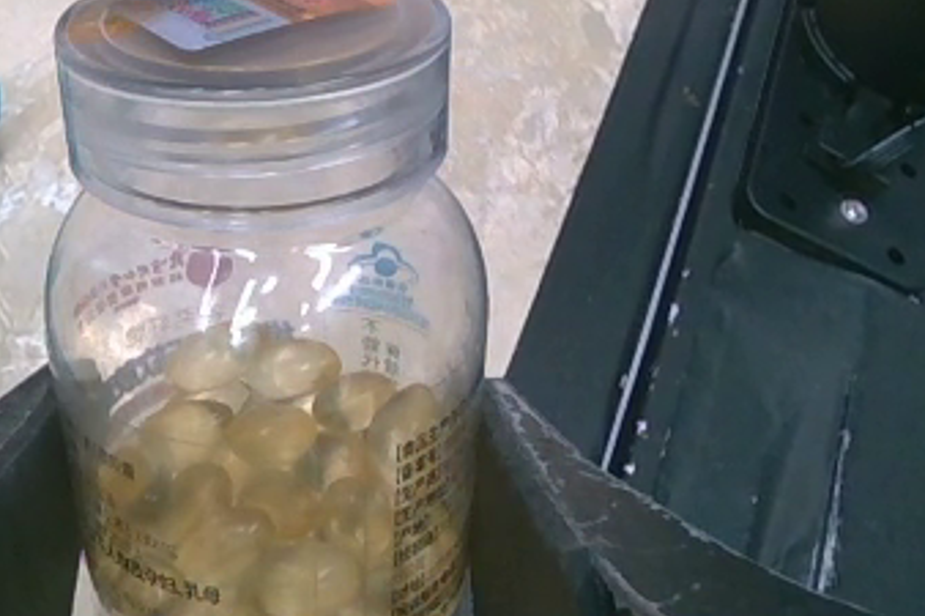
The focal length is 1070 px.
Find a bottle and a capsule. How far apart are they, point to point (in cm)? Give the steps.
Bottle: pixel (269, 272), depth ≈ 10.2 cm
Capsule: pixel (294, 368), depth ≈ 10.5 cm
Offset across the image ≈ 1.0 cm
Depth offset = 10.5 − 10.2 = 0.3 cm
Distance = √(offset across the image² + depth offset²) = √(1.0² + 0.3²) = 1.0 cm
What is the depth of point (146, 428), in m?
0.11
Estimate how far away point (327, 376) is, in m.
0.11
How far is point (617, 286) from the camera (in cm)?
33.9
